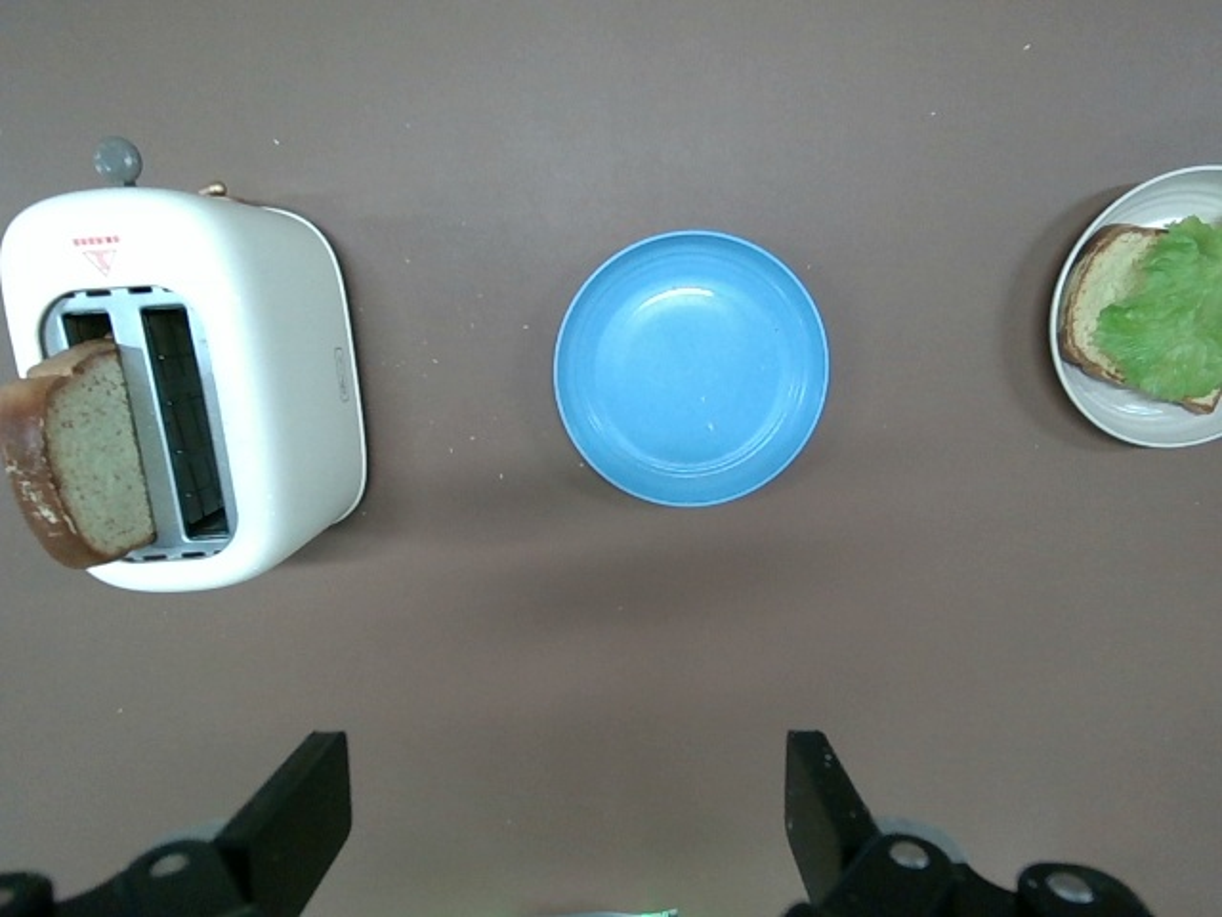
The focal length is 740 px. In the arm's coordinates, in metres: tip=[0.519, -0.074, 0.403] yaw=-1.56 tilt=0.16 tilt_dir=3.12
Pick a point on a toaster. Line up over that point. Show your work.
Toaster: at (218, 297)
Spot straight below the gripper: (605, 417)
Offset right in the picture ≈ -0.198 m
Offset up in the picture ≈ 0.095 m
Picture right, in the arm's axes = (cos(yaw), sin(yaw)) = (cos(-1.56), sin(-1.56)) = (0.011, -1.000)
Picture up, in the arm's axes = (-sin(yaw), cos(yaw)) = (1.000, 0.011)
Move = offset right * picture right + offset up * picture up = -0.198 * (0.011, -1.000) + 0.095 * (1.000, 0.011) = (0.093, 0.199) m
New position = tip + move = (0.519, -0.074) + (0.093, 0.199) = (0.612, 0.125) m
Length of the move = sqrt(0.093^2 + 0.199^2) = 0.220 m
Lined up before moving (within 0.02 m)? 0.220 >= 0.02, so no
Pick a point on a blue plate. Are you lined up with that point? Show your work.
Blue plate: at (694, 342)
Spot straight below the gripper: (605, 417)
Offset right in the picture ≈ 0.067 m
Offset up in the picture ≈ 0.053 m
Picture right, in the arm's axes = (cos(yaw), sin(yaw)) = (cos(-1.56), sin(-1.56)) = (0.011, -1.000)
Picture up, in the arm's axes = (-sin(yaw), cos(yaw)) = (1.000, 0.011)
Move = offset right * picture right + offset up * picture up = 0.067 * (0.011, -1.000) + 0.053 * (1.000, 0.011) = (0.054, -0.066) m
New position = tip + move = (0.519, -0.074) + (0.054, -0.066) = (0.573, -0.140) m
Length of the move = sqrt(0.054^2 + (-0.066)^2) = 0.085 m
Lined up (within 0.02 m)? 0.085 >= 0.02, so no
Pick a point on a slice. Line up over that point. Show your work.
Slice: at (69, 447)
Spot straight below the gripper: (605, 417)
Offset right in the picture ≈ -0.250 m
Offset up in the picture ≈ 0.027 m, ignoring height (the point only appears below the landing spot because of the viewpoint)
Picture right, in the arm's axes = (cos(yaw), sin(yaw)) = (cos(-1.56), sin(-1.56)) = (0.011, -1.000)
Picture up, in the arm's axes = (-sin(yaw), cos(yaw)) = (1.000, 0.011)
Move = offset right * picture right + offset up * picture up = -0.250 * (0.011, -1.000) + 0.027 * (1.000, 0.011) = (0.024, 0.250) m
New position = tip + move = (0.519, -0.074) + (0.024, 0.250) = (0.543, 0.176) m
Length of the move = sqrt(0.024^2 + 0.250^2) = 0.251 m
Lined up before moving (within 0.02 m)? 0.251 >= 0.02, so no
